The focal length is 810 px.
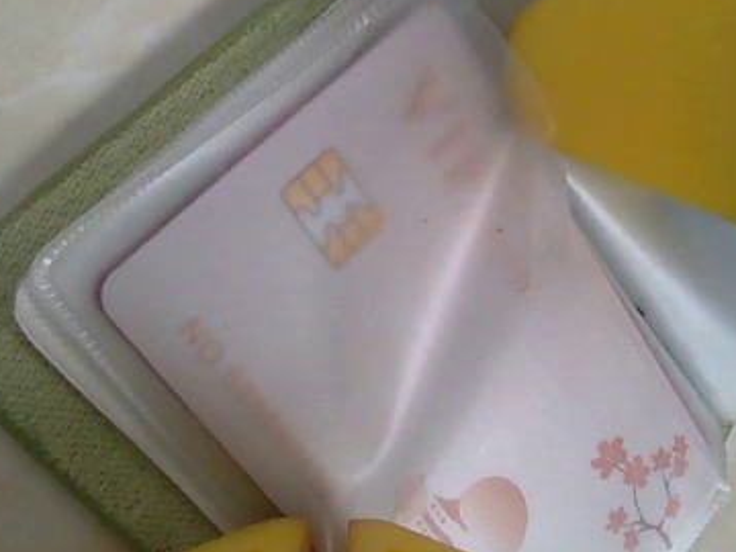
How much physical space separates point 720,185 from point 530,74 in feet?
0.096

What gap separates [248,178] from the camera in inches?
3.86

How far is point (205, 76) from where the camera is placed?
3.78 inches

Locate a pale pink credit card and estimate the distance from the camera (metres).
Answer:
(348, 303), 0.102 metres

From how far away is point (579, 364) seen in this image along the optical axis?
118 millimetres

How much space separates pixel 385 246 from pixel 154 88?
0.035 meters

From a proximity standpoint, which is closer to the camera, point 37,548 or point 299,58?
point 37,548

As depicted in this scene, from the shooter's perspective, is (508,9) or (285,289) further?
(508,9)

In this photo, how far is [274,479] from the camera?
0.312 feet

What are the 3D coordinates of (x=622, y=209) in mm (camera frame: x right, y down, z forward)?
(38, -10, 123)

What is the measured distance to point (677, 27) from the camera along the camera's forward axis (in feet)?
0.262

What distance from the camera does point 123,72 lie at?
0.090m

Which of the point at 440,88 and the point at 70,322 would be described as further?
the point at 440,88

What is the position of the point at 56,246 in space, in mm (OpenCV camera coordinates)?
(-34, -3, 85)

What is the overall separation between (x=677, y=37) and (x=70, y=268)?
6.7cm

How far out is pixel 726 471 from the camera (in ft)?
0.452

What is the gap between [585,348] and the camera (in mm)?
119

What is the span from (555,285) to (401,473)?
0.036m
